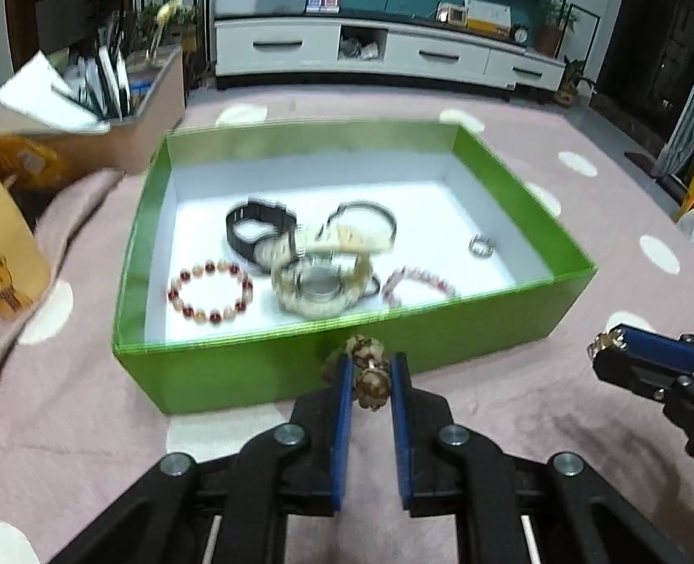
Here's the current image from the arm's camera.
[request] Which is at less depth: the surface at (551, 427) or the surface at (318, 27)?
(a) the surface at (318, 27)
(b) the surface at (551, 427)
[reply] (b) the surface at (551, 427)
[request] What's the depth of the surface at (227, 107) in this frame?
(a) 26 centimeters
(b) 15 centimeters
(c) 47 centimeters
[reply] (c) 47 centimeters
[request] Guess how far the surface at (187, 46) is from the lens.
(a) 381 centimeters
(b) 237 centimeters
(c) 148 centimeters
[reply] (c) 148 centimeters
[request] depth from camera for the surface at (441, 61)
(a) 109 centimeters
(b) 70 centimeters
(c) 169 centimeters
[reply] (c) 169 centimeters
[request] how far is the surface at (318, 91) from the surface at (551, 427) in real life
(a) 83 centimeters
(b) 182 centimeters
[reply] (b) 182 centimeters
